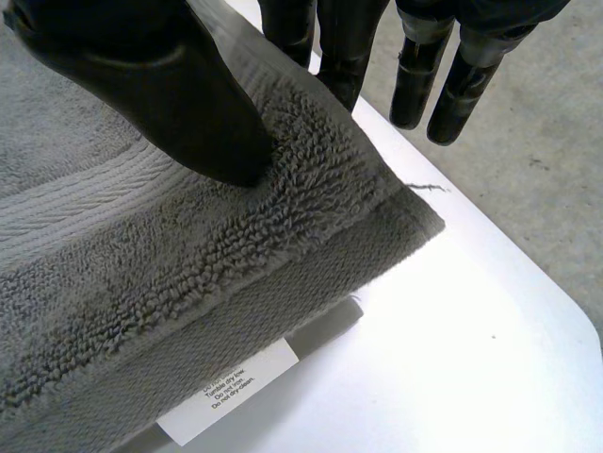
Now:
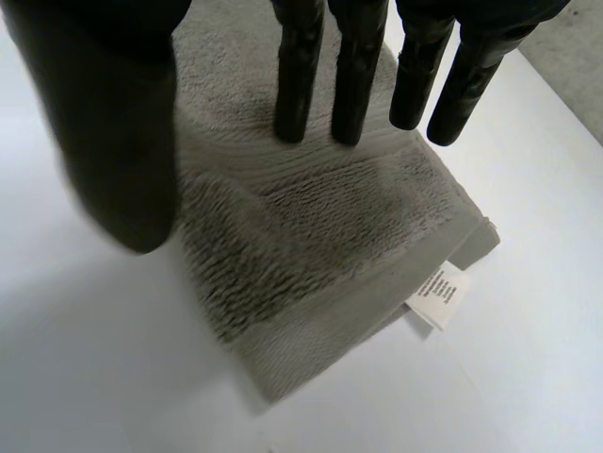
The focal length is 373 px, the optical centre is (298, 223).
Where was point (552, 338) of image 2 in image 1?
[415, 422]
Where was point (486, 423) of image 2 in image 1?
out of view
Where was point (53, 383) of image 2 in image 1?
out of view
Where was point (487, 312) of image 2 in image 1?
[343, 414]
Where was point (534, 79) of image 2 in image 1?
[403, 146]
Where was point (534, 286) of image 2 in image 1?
[396, 368]
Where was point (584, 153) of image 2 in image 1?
[451, 209]
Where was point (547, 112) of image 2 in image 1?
[415, 176]
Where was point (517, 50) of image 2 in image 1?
[386, 121]
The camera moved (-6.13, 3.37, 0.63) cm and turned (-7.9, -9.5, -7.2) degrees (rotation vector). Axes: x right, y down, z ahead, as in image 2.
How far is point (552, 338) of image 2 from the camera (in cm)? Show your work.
In image 1: (415, 422)
Lens distortion: small
Corrected for the turn = (415, 422) rotated by (7.9, 9.5, 7.2) degrees = (453, 386)
Parallax in x = 453 - 552 = -99 px
Pixels from centre = 453 - 298 = 155 px
Depth = (focal length × move right - pixels from centre × move ahead) / parallax = (373 × (-6.13) - 155 × 0.63) / (-99) = (-2286.49 - 97.65) / (-99) = -2384.14 / (-99) = 24.1 cm
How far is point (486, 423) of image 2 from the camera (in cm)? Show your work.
In image 1: out of view, so can't triangulate
Depth by eye ≈ 18.2 cm
